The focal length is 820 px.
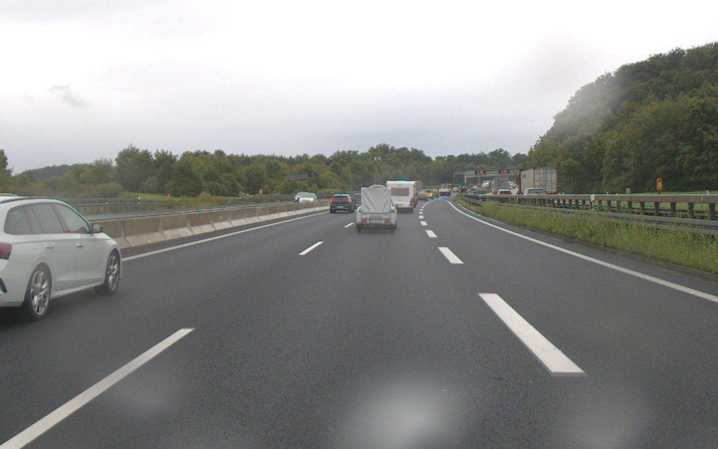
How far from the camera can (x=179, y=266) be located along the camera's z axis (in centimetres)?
1790

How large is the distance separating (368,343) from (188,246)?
17.0m

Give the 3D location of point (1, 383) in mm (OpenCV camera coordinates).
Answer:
(-2905, 1229, 6875)

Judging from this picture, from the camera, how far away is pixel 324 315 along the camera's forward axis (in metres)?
10.6

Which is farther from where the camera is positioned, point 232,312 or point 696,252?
point 696,252

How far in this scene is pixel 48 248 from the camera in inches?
405

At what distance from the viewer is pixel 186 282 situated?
14655mm

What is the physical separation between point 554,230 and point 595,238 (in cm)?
726

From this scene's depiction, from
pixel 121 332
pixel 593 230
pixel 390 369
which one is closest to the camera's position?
pixel 390 369

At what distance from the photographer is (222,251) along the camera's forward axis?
2289 centimetres

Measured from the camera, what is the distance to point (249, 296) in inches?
498

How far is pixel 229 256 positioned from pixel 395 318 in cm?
1091

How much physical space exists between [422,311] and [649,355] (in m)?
3.58

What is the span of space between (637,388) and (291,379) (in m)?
2.89

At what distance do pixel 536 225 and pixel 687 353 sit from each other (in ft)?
97.0

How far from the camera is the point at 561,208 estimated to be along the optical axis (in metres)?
33.4

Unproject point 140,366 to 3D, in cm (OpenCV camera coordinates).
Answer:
(-196, 121, 753)

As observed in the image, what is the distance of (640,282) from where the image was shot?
49.5 ft

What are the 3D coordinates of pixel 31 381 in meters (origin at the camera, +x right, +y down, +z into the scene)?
(-2.71, 1.24, 6.98)

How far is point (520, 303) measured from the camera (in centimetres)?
1214

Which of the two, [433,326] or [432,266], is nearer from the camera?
[433,326]

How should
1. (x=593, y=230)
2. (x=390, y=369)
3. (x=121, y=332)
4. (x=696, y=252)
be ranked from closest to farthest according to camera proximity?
(x=390, y=369), (x=121, y=332), (x=696, y=252), (x=593, y=230)

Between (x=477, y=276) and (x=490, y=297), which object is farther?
(x=477, y=276)
